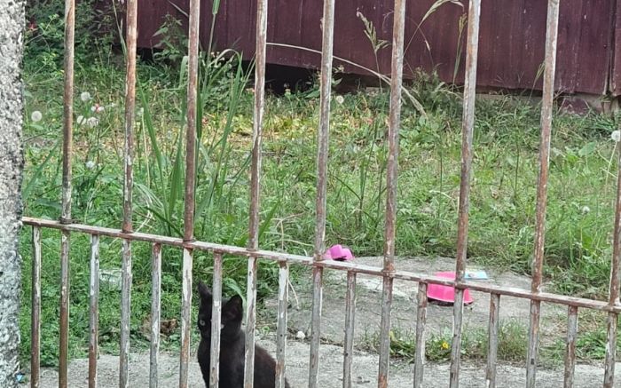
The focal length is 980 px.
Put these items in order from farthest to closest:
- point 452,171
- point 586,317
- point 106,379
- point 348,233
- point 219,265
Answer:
point 452,171
point 348,233
point 586,317
point 106,379
point 219,265

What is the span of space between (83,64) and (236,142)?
319cm

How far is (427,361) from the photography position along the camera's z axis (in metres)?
4.45

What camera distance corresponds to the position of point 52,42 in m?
11.1

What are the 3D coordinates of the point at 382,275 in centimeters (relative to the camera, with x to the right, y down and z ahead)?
(20, 22, 266)

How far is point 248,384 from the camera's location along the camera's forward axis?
2889 millimetres

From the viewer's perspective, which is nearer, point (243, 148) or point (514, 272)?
point (514, 272)

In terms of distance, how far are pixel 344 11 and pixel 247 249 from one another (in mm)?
7997

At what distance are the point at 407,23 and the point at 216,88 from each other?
2420 mm

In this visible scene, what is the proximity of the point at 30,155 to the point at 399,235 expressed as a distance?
2467 mm

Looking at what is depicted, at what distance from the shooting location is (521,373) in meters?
4.32

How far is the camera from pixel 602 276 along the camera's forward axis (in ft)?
17.8

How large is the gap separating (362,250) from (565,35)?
486 centimetres

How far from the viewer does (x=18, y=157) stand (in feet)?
8.68

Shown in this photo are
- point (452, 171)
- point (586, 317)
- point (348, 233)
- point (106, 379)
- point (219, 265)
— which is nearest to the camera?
point (219, 265)

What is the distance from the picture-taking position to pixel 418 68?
32.1 feet

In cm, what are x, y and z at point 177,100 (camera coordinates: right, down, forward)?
(-125, -88, 919)

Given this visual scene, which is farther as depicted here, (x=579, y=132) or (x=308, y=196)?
(x=579, y=132)

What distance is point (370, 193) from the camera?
261 inches

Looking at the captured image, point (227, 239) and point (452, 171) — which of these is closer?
point (227, 239)

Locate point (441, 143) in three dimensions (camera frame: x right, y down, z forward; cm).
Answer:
(101, -39, 756)

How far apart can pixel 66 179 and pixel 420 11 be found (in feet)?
25.5

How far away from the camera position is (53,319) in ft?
15.0
